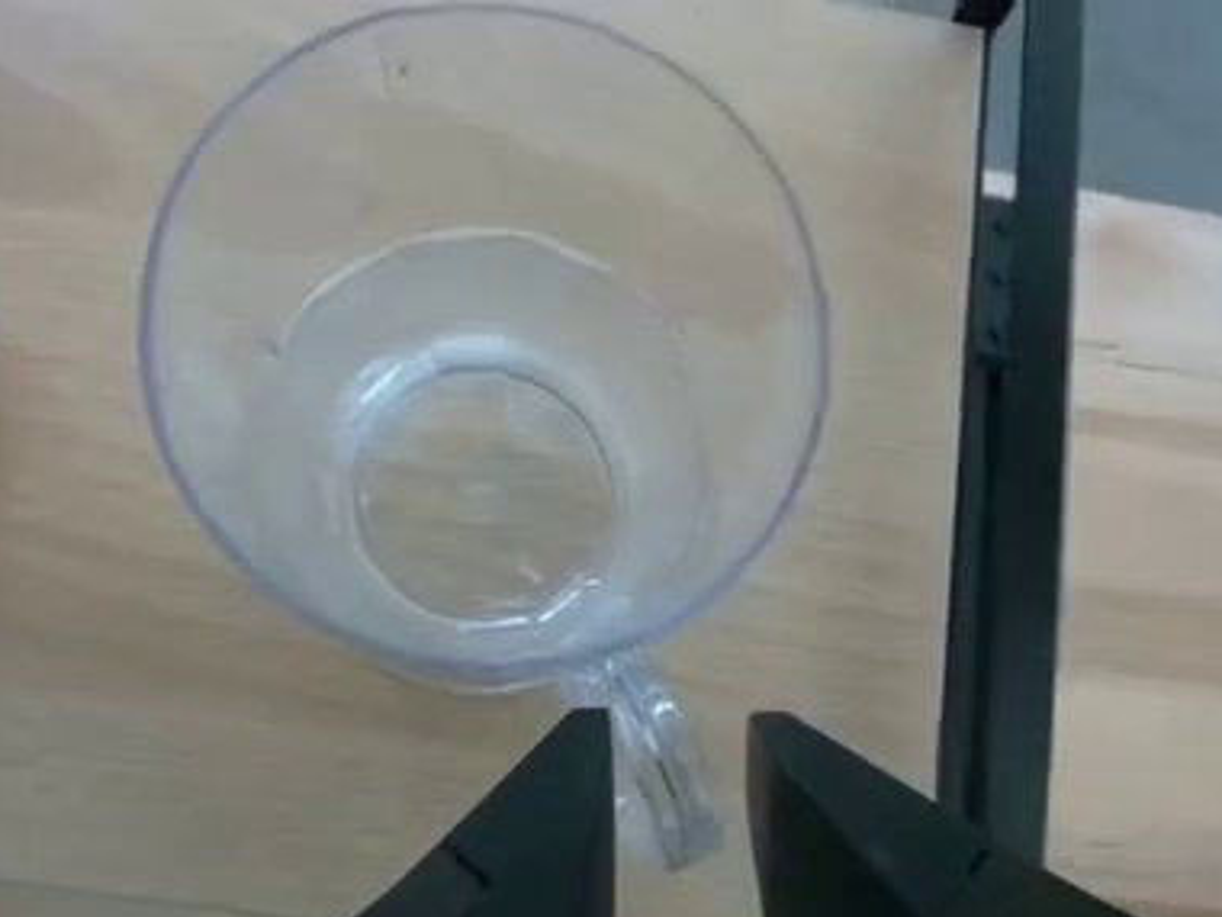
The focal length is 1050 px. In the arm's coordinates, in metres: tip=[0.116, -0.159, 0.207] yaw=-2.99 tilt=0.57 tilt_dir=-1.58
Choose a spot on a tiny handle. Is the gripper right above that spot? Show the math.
Tiny handle: at (670, 831)
Going straight down, the gripper lands at: (622, 772)
Offset right in the image ≈ 0.009 m
Offset up in the image ≈ -0.009 m
Image right, in the arm's axes = (cos(yaw), sin(yaw)) = (cos(-2.99), sin(-2.99)) = (-0.989, -0.151)
Image up, in the arm's axes = (-sin(yaw), cos(yaw)) = (0.151, -0.989)
Move = offset right * image right + offset up * image up = 0.009 * (-0.989, -0.151) + (-0.009) * (0.151, -0.989) = (-0.010, 0.008) m
Goal = tip + move = (0.116, -0.159) + (-0.010, 0.008) = (0.106, -0.151) m
Distance to move = sqrt((-0.010)^2 + 0.008^2) = 0.013 m
Lined up (within 0.02 m)? 0.013 < 0.02, so yes
